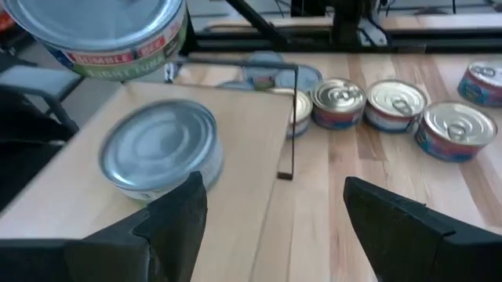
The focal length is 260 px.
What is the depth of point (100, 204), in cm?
19.5
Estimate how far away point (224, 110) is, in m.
0.251
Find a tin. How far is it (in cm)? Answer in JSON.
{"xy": [339, 97], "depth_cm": 40.0}
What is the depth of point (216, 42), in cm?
61.6
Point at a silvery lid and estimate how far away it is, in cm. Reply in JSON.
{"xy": [456, 121], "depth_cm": 34.8}
